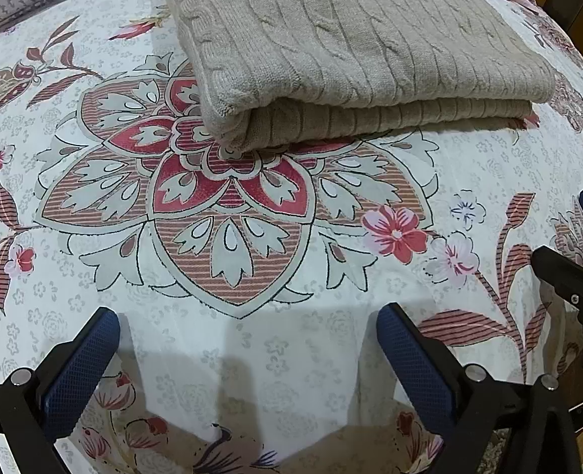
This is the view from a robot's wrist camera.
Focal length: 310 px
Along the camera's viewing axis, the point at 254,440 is 93 mm out.
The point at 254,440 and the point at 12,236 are 143 mm apart.
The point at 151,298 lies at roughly 105 mm from the camera.
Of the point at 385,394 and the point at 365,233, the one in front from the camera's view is the point at 385,394.
